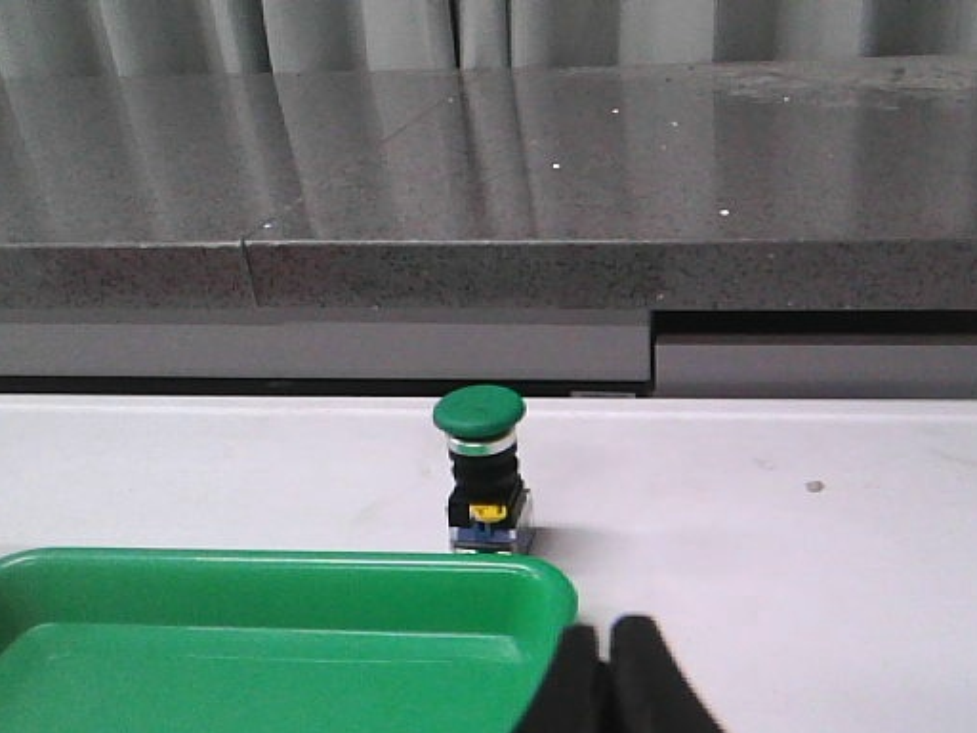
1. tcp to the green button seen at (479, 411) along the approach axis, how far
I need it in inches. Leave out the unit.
10.4
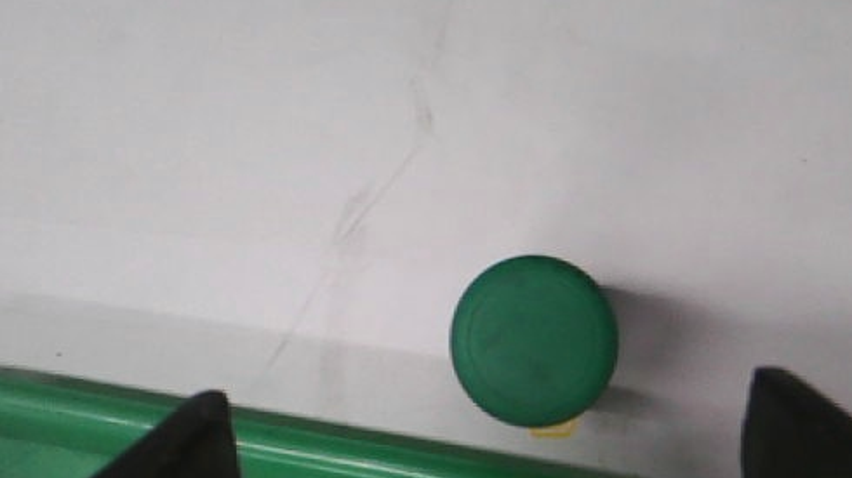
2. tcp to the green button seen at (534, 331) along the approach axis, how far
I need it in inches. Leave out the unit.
3.0
